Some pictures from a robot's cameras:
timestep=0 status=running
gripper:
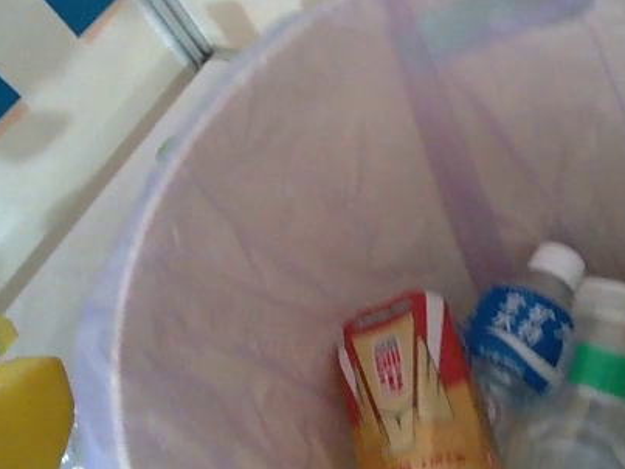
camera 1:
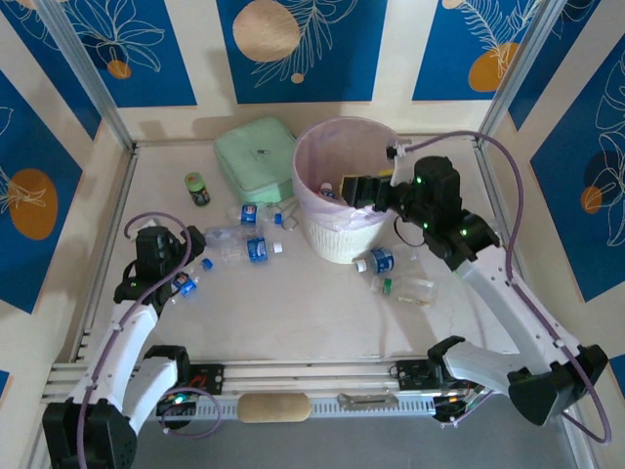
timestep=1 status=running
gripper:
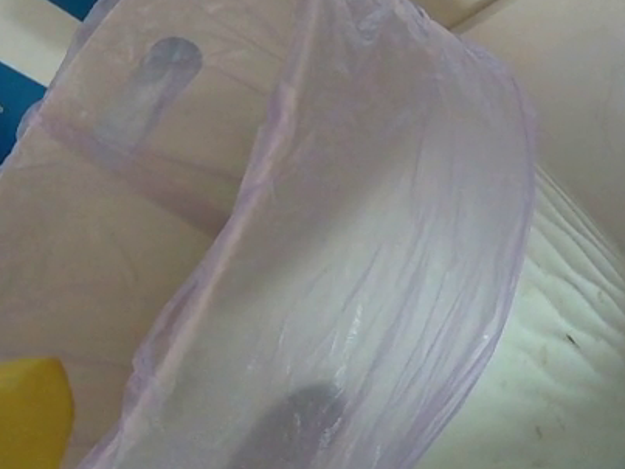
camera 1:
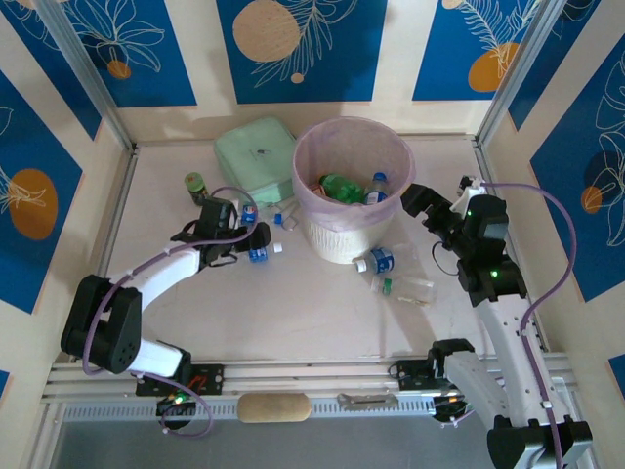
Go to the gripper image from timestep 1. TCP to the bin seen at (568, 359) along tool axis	3.8 inches.
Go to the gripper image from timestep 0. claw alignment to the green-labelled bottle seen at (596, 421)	Right 3.8 inches / down 5.3 inches.
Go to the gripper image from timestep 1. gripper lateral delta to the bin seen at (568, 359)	Right 2.8 inches.
